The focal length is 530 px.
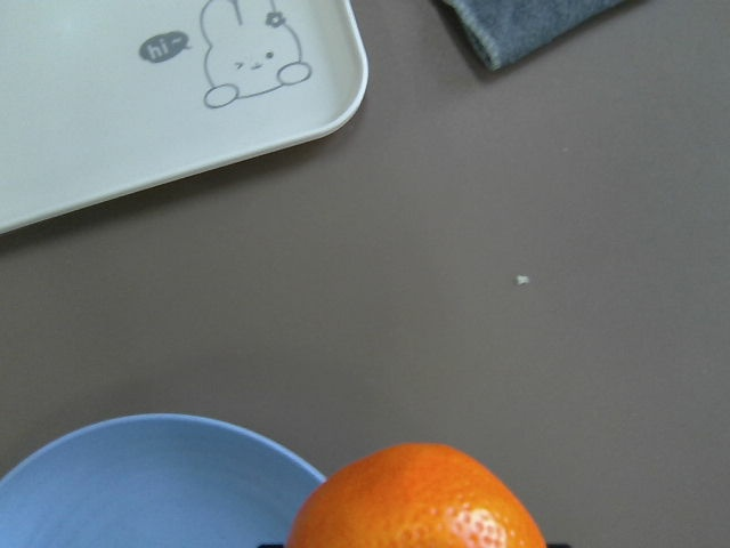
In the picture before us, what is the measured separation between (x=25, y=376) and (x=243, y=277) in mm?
128

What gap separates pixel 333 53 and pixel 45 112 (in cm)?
16.5

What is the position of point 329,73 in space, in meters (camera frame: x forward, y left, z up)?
(0.283, 0.020, 0.106)

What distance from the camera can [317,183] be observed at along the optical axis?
0.28 m

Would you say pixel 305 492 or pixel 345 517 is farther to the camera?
pixel 305 492

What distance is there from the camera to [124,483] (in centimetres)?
25.7

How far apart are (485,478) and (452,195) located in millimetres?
159

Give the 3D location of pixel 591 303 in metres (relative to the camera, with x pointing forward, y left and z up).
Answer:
(0.259, -0.110, -0.015)

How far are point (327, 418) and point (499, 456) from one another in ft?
0.28

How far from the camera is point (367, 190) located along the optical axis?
275mm

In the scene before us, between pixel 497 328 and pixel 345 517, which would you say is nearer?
pixel 345 517

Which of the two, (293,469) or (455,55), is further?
(455,55)

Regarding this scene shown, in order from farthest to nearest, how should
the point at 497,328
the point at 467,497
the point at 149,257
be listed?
the point at 149,257
the point at 497,328
the point at 467,497

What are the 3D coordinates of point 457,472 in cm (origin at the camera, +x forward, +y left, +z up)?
(14.3, -2.5, -5.4)

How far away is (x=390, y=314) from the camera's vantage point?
26.7cm

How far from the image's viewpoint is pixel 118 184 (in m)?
0.28

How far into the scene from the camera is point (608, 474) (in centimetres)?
24.8

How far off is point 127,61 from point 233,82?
6.3 centimetres

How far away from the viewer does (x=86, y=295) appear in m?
0.28

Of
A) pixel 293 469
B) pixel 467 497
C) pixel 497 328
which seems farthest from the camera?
pixel 497 328

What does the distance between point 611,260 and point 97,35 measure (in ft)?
1.00

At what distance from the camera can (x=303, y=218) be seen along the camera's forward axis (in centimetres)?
27.6

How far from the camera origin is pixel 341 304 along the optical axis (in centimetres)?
26.9
